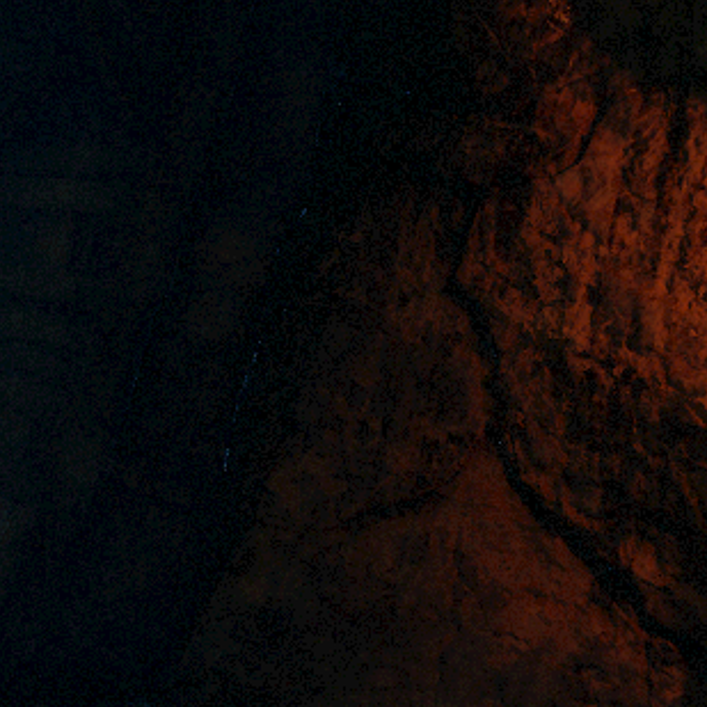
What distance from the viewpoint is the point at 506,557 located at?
3638mm

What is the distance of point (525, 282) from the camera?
3.75 m

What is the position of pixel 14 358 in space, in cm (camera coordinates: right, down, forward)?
(-237, 4, 549)

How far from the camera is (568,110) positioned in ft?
12.4

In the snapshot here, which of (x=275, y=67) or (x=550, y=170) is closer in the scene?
(x=550, y=170)

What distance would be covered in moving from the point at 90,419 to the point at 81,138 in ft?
9.29

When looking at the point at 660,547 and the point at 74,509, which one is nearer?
the point at 660,547

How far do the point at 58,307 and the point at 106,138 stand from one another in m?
1.45

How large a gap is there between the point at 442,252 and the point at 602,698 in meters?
2.39

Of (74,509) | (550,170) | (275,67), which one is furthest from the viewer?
(275,67)

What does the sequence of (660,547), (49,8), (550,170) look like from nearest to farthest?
1. (660,547)
2. (550,170)
3. (49,8)

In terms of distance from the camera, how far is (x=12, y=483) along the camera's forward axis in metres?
5.09

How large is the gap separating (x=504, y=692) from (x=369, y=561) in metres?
0.91

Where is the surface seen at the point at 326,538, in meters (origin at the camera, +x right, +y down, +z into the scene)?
(-0.12, 0.99, 3.91)

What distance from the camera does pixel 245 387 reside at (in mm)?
4723

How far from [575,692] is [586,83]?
307 cm

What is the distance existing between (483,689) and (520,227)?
2338 millimetres

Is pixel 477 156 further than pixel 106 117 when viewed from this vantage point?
No

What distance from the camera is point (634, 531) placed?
330 centimetres

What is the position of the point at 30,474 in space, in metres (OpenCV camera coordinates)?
(-2.07, 0.80, 5.02)

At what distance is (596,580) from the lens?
11.1ft

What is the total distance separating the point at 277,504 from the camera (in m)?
4.05

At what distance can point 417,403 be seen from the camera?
156 inches
